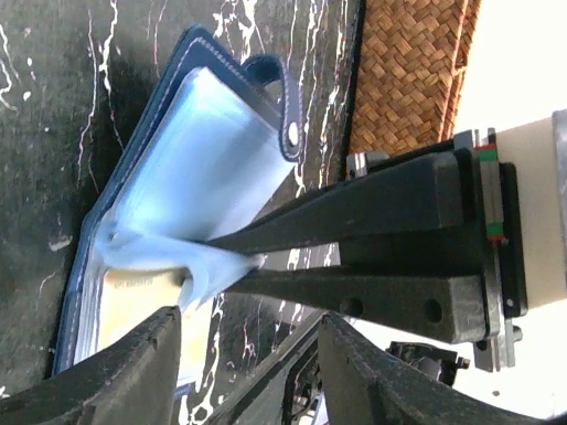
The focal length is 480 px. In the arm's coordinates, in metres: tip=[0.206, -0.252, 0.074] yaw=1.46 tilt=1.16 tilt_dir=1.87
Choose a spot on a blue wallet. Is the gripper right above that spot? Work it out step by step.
Blue wallet: pixel (213, 150)
Going straight down, the gripper lands at: (103, 278)
Offset right in the image ≈ 0.042 m
Offset up in the image ≈ 0.039 m
Image right, in the arm's axes = (cos(yaw), sin(yaw)) = (cos(1.46), sin(1.46)) = (0.111, 0.994)
Image up, in the arm's axes = (-sin(yaw), cos(yaw)) = (-0.994, 0.111)
Move = offset right × image right + offset up × image up = 0.042 × (0.111, 0.994) + 0.039 × (-0.994, 0.111) = (-0.034, 0.046) m
New position = tip + move = (0.206, -0.252) + (-0.034, 0.046) = (0.172, -0.206) m
Distance to move = √((-0.034)² + 0.046²) = 0.057 m
Lined up (within 0.02 m)? 0.057 ≥ 0.02, so no
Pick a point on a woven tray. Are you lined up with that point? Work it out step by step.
Woven tray: pixel (417, 31)
Going straight down, the gripper lands at: (103, 278)
Offset right in the image ≈ 0.325 m
Offset up in the image ≈ 0.066 m
Image right, in the arm's axes = (cos(yaw), sin(yaw)) = (cos(1.46), sin(1.46)) = (0.111, 0.994)
Image up, in the arm's axes = (-sin(yaw), cos(yaw)) = (-0.994, 0.111)
Move = offset right × image right + offset up × image up = 0.325 × (0.111, 0.994) + 0.066 × (-0.994, 0.111) = (-0.030, 0.330) m
New position = tip + move = (0.206, -0.252) + (-0.030, 0.330) = (0.176, 0.078) m
Distance to move = √((-0.030)² + 0.330²) = 0.331 m
Lined up (within 0.02 m)? 0.331 ≥ 0.02, so no
